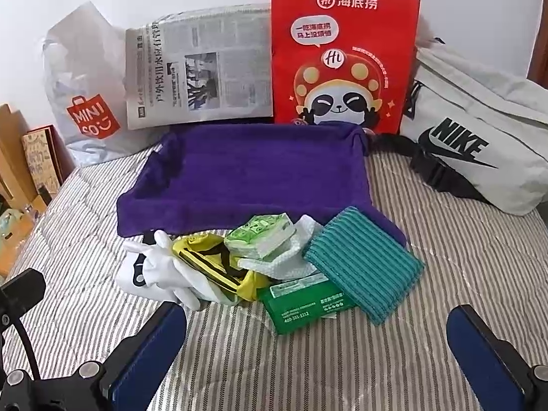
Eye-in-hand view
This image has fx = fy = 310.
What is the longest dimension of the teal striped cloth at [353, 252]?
Probably 120mm.
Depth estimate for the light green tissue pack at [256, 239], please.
That's 299mm.
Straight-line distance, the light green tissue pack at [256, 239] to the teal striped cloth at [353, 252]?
I get 107mm.
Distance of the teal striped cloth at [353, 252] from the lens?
Around 333mm.
